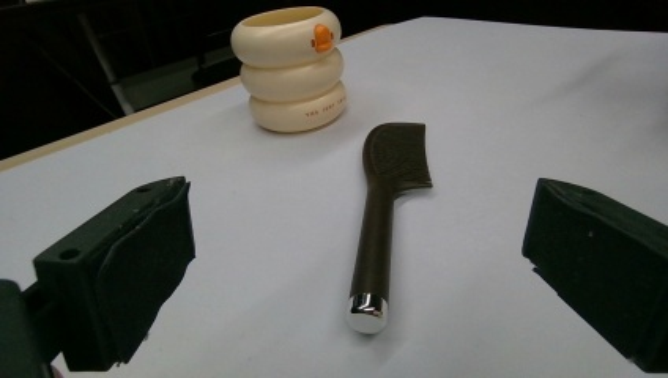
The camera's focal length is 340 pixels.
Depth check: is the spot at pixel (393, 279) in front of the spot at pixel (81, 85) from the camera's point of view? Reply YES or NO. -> YES
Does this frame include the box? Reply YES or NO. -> NO
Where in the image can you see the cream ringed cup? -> (292, 71)
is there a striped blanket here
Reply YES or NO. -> NO
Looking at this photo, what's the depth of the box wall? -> box wall not found
